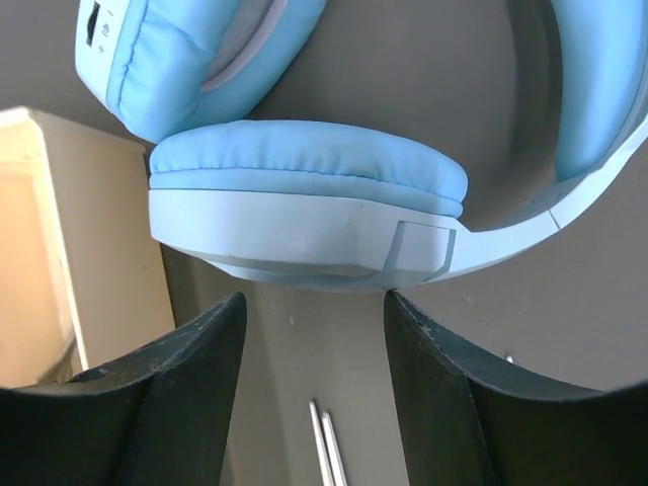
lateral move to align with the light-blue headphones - Right 0.001 m
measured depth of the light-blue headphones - 0.113 m
